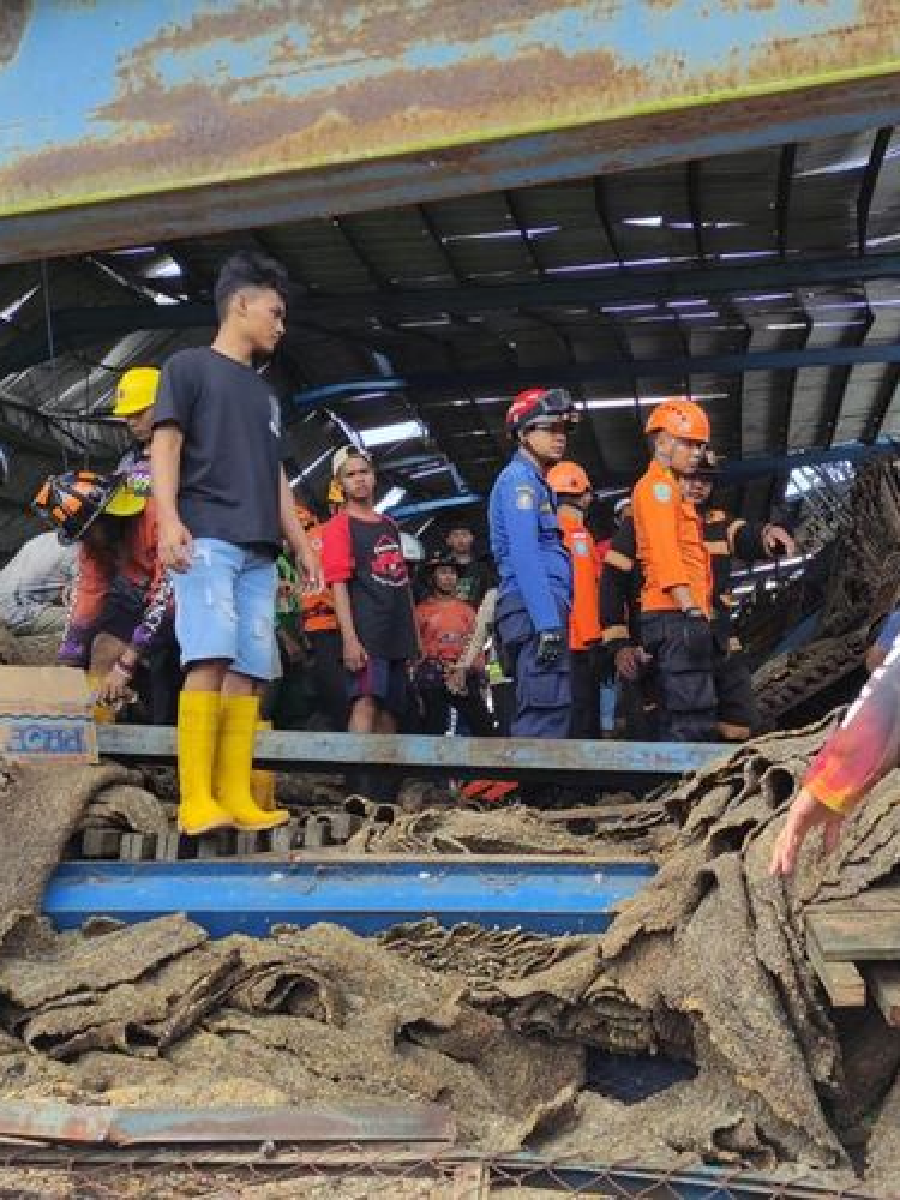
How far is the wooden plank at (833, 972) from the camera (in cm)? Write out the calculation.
Edges: (812, 936), (847, 1008)
Real size ≈ 16.4 cm
Size in pixels = √((847 - 812)² + (1008 - 936)²) = 80 px
Focal length ≈ 1380 px
Distance from the camera = focal length · real size / size in pixels = 1380 · 16.4 / 80 = 282.9 cm
